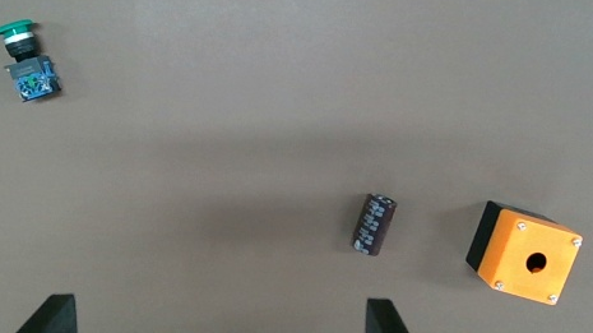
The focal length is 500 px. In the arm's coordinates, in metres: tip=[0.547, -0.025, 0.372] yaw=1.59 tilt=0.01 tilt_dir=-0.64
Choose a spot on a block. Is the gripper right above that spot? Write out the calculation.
Block: pixel (523, 253)
Where the gripper would land: (247, 142)
Offset right in the image ≈ 0.277 m
Offset up in the image ≈ -0.109 m
Image right, in the arm's axes = (cos(yaw), sin(yaw)) = (cos(1.59), sin(1.59)) = (-0.019, 1.000)
Image up, in the arm's axes = (-sin(yaw), cos(yaw)) = (-1.000, -0.019)
Move = offset right · image right + offset up · image up = 0.277 · (-0.019, 1.000) + (-0.109) · (-1.000, -0.019) = (0.104, 0.279) m
Target = tip + move = (0.547, -0.025) + (0.104, 0.279) = (0.651, 0.254) m
Distance to move = √(0.104² + 0.279²) = 0.298 m
Lined up (within 0.02 m)? 0.298 ≥ 0.02, so no
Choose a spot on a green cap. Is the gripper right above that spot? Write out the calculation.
Green cap: pixel (18, 27)
Where the gripper would land: (247, 142)
Offset right in the image ≈ -0.226 m
Offset up in the image ≈ 0.123 m
Image right, in the arm's axes = (cos(yaw), sin(yaw)) = (cos(1.59), sin(1.59)) = (-0.019, 1.000)
Image up, in the arm's axes = (-sin(yaw), cos(yaw)) = (-1.000, -0.019)
Move = offset right · image right + offset up · image up = -0.226 · (-0.019, 1.000) + 0.123 · (-1.000, -0.019) = (-0.119, -0.228) m
Target = tip + move = (0.547, -0.025) + (-0.119, -0.228) = (0.428, -0.253) m
Distance to move = √((-0.119)² + (-0.228)²) = 0.257 m
Lined up (within 0.02 m)? 0.257 ≥ 0.02, so no
